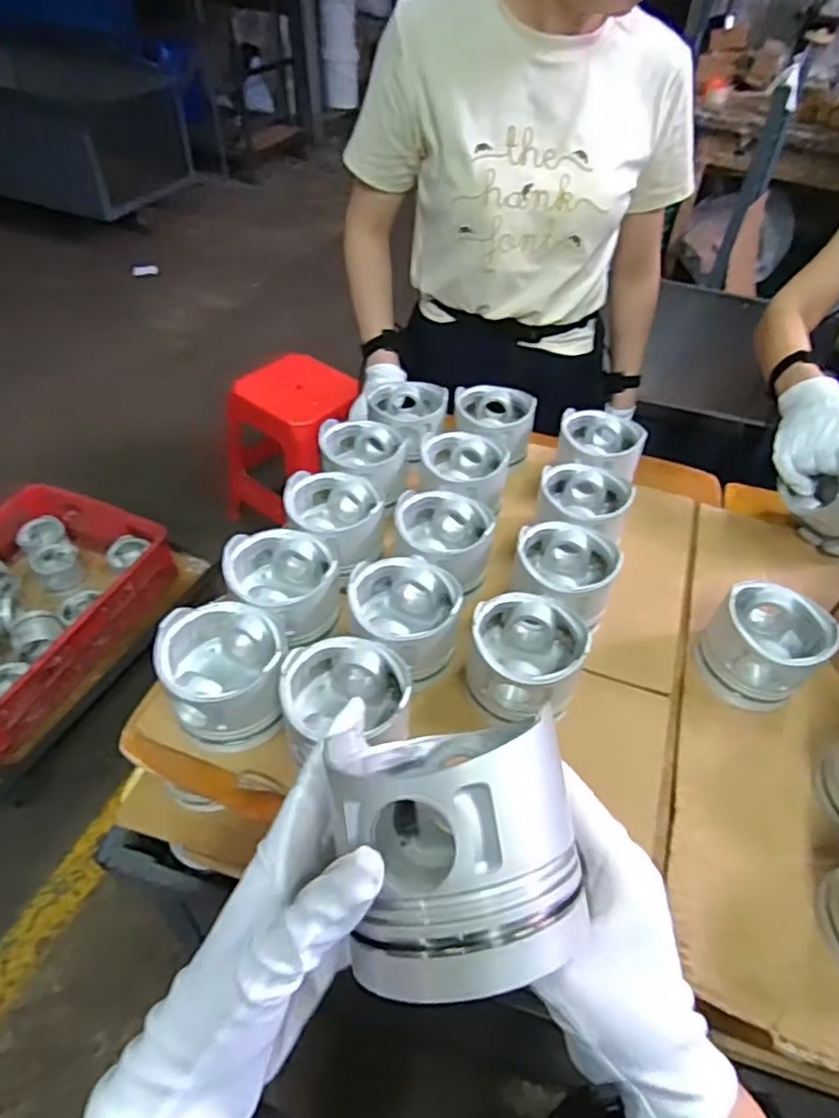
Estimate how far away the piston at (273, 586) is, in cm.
64.3
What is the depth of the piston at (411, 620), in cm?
63.2
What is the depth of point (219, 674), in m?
0.528
